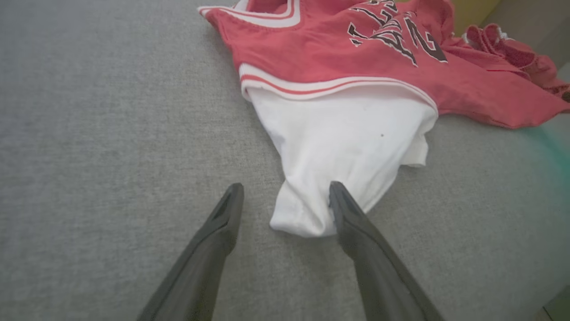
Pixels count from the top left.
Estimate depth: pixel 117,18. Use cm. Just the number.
15.8
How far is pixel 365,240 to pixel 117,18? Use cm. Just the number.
22.0
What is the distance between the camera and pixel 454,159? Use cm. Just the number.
16.4
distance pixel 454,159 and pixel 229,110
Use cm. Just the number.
17.1
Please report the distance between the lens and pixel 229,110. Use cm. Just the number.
12.8
